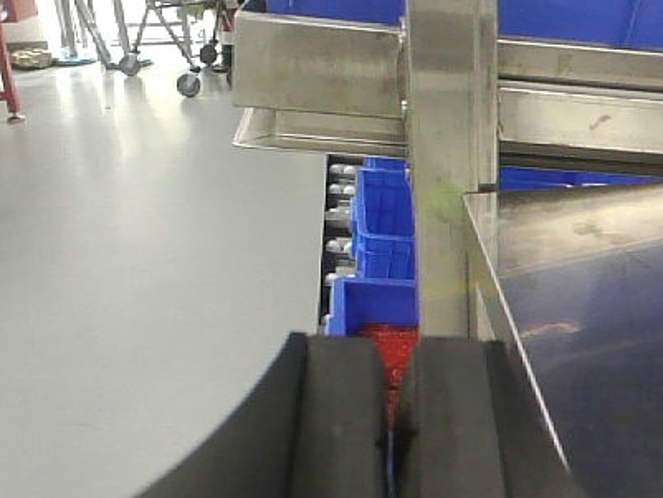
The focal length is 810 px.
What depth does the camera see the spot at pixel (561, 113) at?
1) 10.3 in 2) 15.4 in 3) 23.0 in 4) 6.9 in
3) 23.0 in
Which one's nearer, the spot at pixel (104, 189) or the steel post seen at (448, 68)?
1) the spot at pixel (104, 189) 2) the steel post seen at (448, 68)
2) the steel post seen at (448, 68)
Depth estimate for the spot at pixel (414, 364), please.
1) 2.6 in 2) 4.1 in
2) 4.1 in
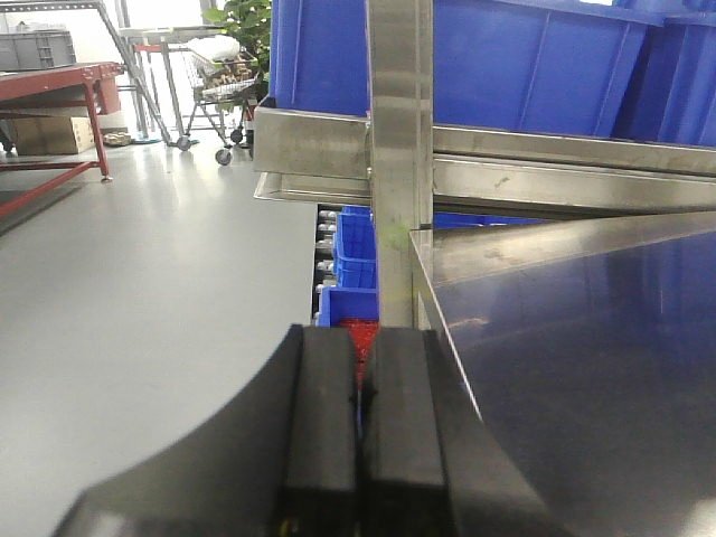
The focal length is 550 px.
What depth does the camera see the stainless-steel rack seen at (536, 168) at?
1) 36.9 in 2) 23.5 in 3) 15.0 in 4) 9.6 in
2) 23.5 in
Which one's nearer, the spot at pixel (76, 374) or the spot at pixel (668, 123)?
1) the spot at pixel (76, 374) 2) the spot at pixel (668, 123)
2) the spot at pixel (668, 123)
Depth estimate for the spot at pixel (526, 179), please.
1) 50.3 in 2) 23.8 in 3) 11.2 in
2) 23.8 in
